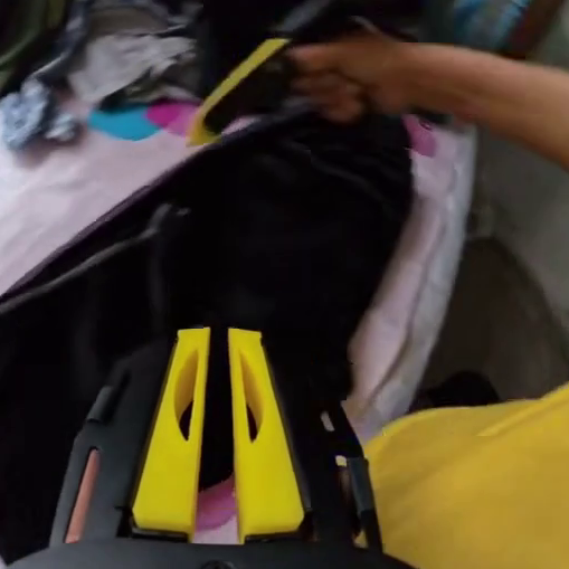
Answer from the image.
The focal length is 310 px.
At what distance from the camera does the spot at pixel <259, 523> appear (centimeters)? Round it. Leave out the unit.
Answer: 6
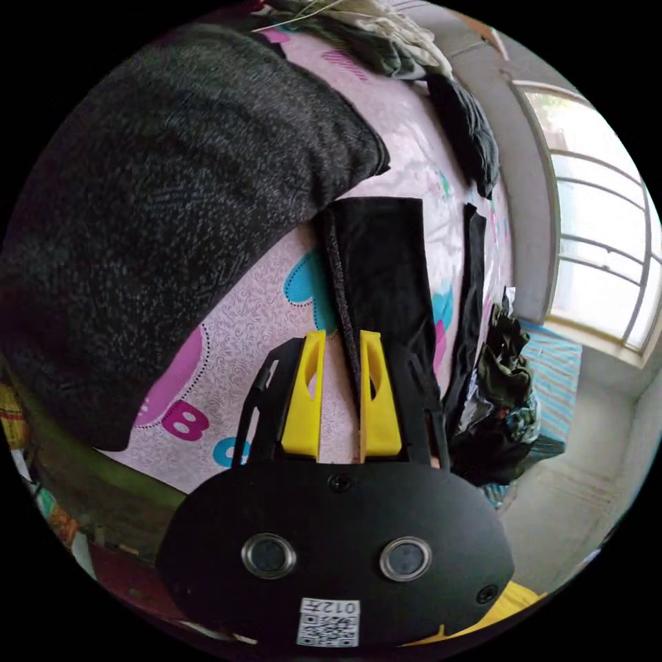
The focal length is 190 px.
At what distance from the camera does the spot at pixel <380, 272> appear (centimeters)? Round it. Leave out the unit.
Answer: 26
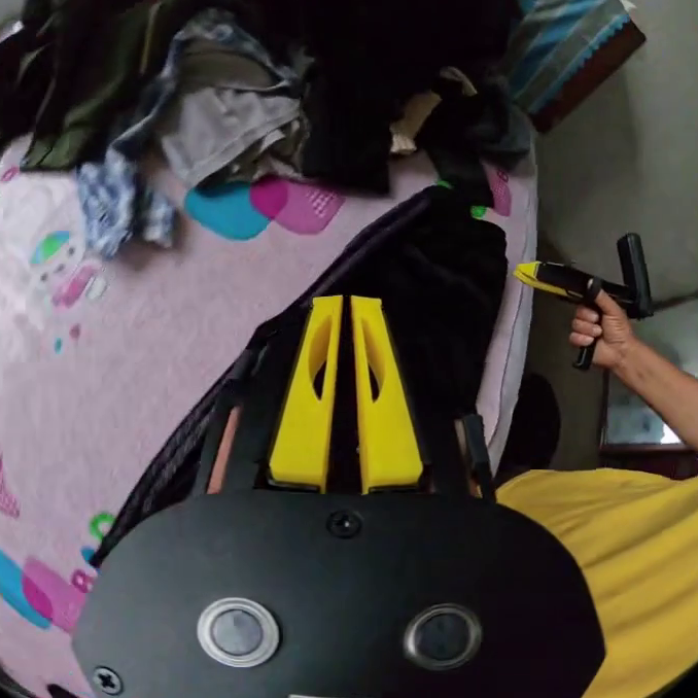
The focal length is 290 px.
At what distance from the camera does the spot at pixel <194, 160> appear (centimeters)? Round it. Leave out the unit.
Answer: 26
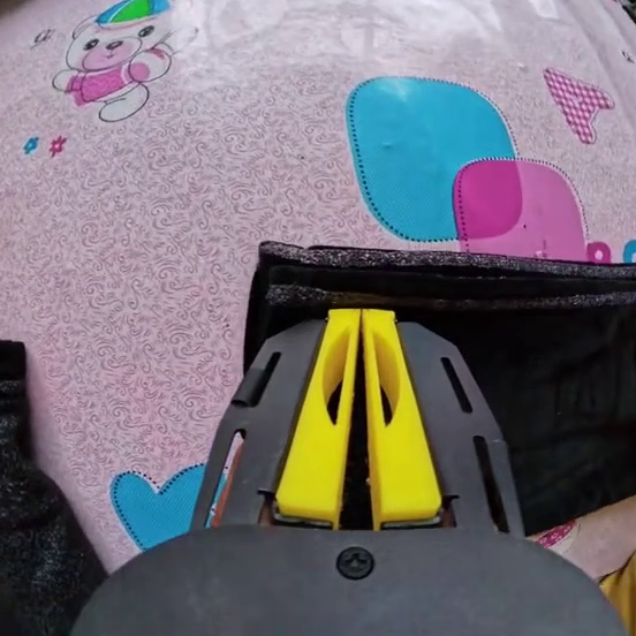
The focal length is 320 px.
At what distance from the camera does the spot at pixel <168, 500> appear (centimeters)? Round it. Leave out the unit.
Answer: 20
